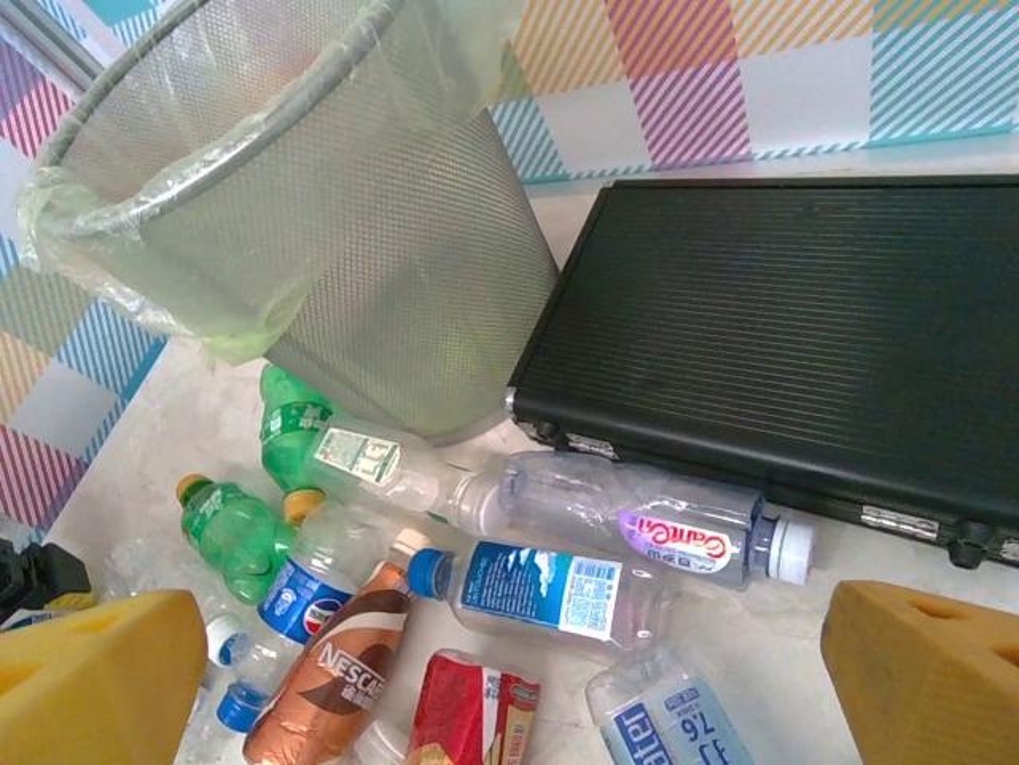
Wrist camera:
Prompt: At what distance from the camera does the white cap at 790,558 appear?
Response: Approx. 0.311 metres

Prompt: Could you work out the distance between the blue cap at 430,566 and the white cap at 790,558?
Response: Approx. 0.210 metres

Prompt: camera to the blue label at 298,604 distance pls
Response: Approx. 0.412 metres

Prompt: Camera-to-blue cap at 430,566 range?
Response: Approx. 0.396 metres

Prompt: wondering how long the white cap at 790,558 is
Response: Approx. 0.030 metres

